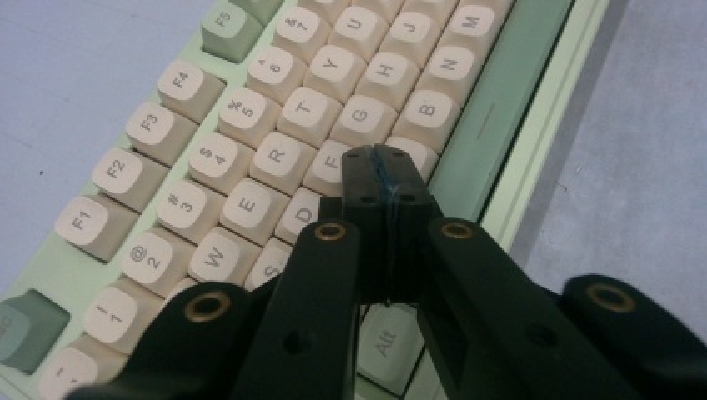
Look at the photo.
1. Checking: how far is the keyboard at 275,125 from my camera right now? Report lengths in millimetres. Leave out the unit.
126
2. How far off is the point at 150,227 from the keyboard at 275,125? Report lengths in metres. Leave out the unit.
0.053
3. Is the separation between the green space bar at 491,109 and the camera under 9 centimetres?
No.
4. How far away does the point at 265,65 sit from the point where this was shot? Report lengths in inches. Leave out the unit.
5.0
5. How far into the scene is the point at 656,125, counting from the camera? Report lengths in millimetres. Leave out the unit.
129
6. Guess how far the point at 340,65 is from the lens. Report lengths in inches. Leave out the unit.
5.0
